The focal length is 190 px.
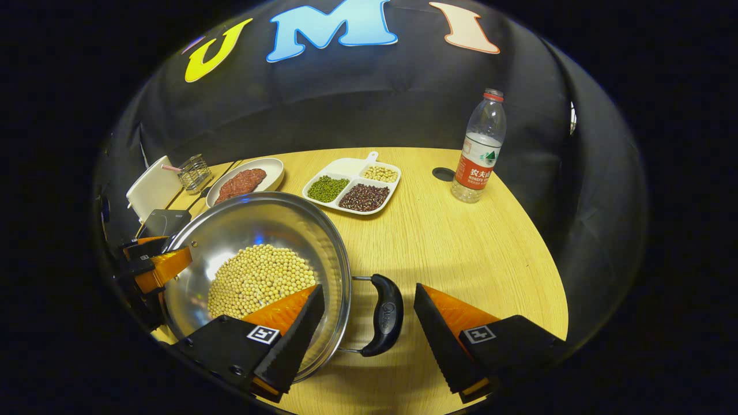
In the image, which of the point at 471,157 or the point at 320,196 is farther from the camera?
the point at 320,196

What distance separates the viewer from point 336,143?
0.506 metres

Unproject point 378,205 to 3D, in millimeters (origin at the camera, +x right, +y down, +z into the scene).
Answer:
(13, -12, 294)

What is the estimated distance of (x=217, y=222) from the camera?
0.209 m

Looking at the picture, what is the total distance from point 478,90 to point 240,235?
657 mm

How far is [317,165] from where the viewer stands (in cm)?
43.5

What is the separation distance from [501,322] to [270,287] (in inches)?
9.15

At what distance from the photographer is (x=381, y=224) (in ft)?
0.918

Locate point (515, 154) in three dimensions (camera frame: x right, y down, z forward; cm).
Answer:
(47.4, -21.1, 44.1)

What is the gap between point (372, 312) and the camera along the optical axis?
17.8 centimetres

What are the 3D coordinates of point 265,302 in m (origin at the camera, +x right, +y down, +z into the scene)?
(-0.125, 0.123, 0.171)

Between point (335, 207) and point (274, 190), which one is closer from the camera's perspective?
point (335, 207)

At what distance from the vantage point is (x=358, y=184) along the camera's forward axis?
342 mm

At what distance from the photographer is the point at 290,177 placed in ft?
1.313

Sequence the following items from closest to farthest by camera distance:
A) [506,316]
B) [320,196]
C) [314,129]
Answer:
[506,316] → [320,196] → [314,129]

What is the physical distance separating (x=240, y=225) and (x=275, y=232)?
0.061 metres

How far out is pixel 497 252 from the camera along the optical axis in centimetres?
22.3

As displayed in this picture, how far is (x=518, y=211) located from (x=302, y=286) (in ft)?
1.302

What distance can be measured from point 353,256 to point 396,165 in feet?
0.894

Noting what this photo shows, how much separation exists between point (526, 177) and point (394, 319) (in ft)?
2.253

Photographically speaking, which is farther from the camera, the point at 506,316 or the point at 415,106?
the point at 415,106

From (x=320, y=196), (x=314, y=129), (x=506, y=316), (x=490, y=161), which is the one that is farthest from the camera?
(x=314, y=129)

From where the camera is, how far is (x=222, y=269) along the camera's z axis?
0.652ft
